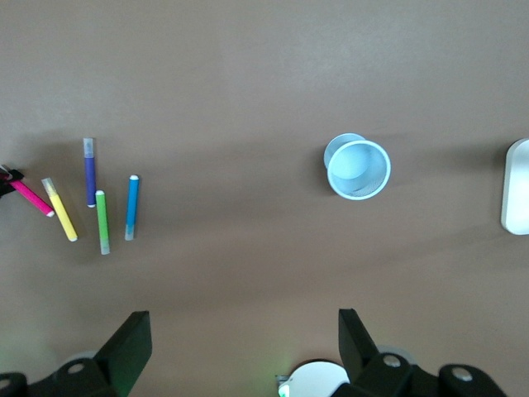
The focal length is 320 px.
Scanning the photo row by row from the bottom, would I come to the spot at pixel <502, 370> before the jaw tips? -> yes
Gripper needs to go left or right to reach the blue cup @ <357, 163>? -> right
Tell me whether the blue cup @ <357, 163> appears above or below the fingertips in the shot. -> above
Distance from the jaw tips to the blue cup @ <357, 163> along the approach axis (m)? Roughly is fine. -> 0.39
